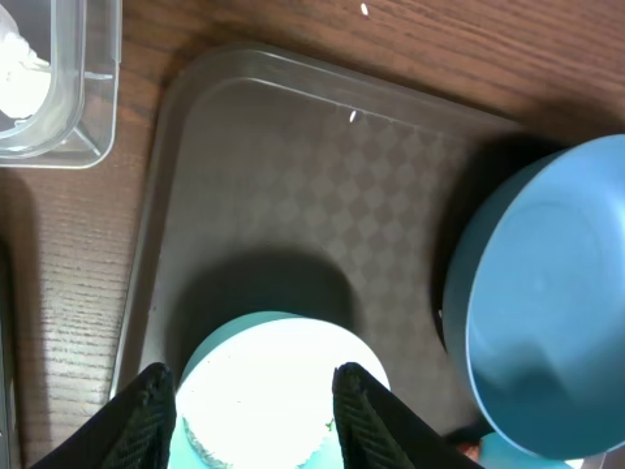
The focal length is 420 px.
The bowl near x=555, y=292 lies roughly 29.9 centimeters from the fingertips.
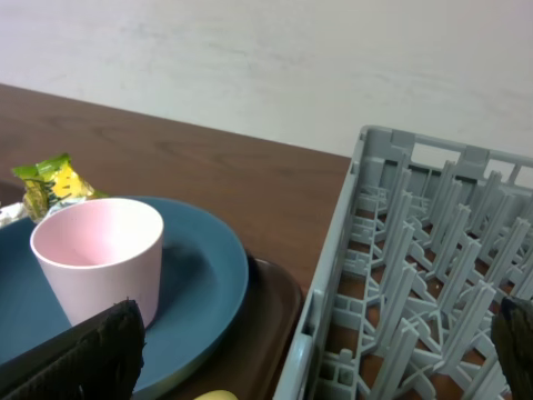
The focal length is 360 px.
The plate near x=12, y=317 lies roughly 27.5 centimeters from the fingertips.
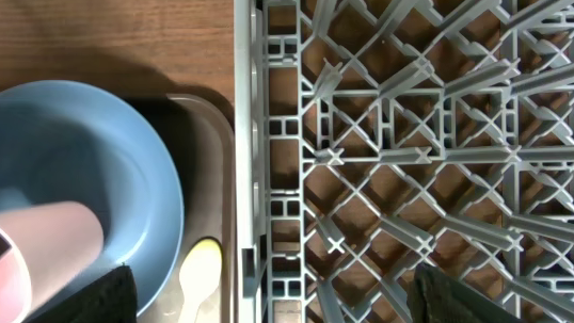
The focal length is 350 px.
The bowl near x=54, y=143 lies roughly 28.1 centimeters from the fingertips.
